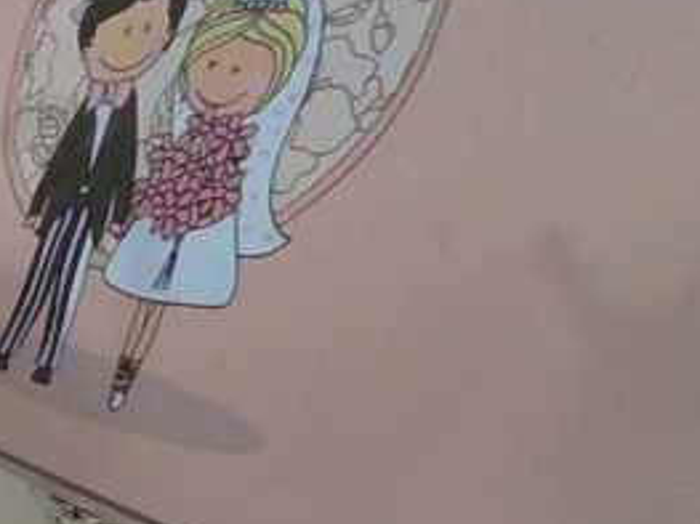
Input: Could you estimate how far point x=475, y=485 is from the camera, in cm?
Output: Somewhere near 15.1 cm.
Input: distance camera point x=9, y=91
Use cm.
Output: 24.8 cm from the camera.
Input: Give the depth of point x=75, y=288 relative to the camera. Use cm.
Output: Somewhere near 21.1 cm.
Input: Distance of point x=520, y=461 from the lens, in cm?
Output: 14.8 cm or so.
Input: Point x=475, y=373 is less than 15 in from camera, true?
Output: Yes
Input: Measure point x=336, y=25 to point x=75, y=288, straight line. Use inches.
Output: I'd say 2.9 in.
